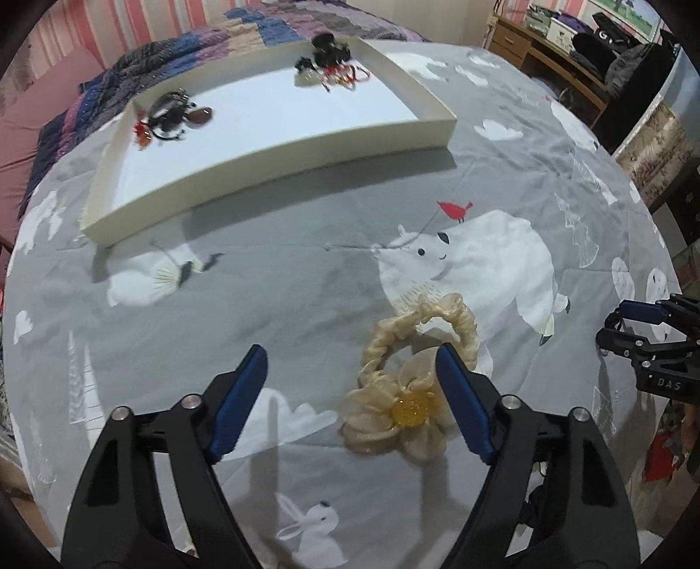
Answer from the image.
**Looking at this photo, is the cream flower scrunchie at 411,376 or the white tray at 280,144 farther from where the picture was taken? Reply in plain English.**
Between the cream flower scrunchie at 411,376 and the white tray at 280,144, the one lying at greater depth is the white tray.

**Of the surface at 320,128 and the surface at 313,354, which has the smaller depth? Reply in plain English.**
The nearer to the camera, of the surface at 320,128 and the surface at 313,354, is the surface at 313,354.

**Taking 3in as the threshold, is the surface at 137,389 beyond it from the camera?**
Yes.

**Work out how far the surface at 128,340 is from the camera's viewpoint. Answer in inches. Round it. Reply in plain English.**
The camera sees the surface at 128,340 at a depth of 5in.

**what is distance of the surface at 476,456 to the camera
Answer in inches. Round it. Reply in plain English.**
Looking through the camera, the surface at 476,456 is about 5in away.

